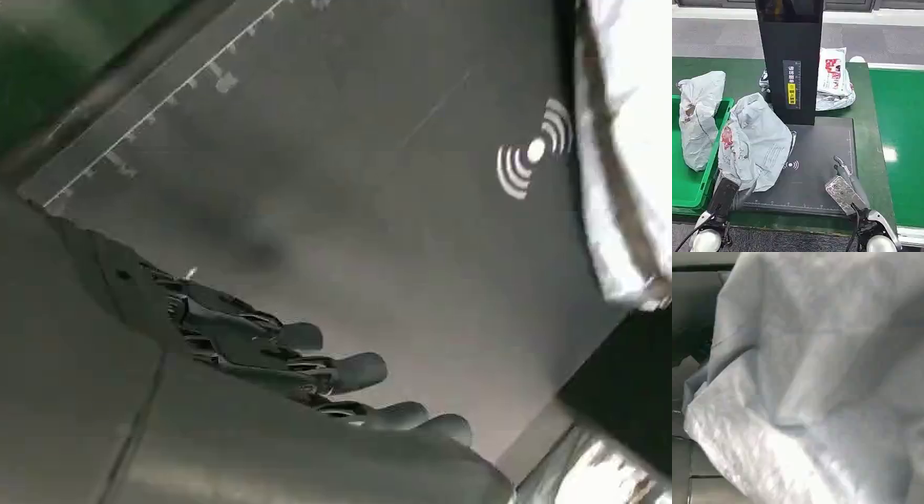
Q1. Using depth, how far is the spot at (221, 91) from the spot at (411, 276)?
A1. 5.3 inches

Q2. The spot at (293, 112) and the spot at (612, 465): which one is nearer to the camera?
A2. The spot at (293, 112)

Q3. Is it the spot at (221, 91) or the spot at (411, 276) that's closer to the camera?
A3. The spot at (221, 91)

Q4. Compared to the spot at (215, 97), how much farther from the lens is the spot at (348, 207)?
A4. 1.4 inches

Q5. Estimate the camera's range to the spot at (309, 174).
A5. 8.4 inches

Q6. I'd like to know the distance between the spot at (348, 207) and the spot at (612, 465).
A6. 11.2 inches

